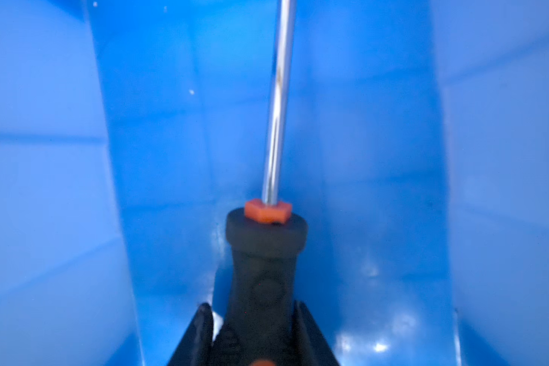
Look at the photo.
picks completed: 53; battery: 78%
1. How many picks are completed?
53 picks
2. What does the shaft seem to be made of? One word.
Metal
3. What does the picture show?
A screwdriver with a black handle and a shiny shaft is held by a dark gripper over a blue surface.
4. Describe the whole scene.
A black-handled screwdriver with an orange collar sits between the dark tips of a gripper at the bottom of the view. Its shiny shaft runs up out of the top of the frame. Around it is the smooth, glossy blue interior of what looks like a bin.
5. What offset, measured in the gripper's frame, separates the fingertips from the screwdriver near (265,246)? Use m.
Right by 0.005 metres, up by 0.032 metres, back by 0.002 metres.
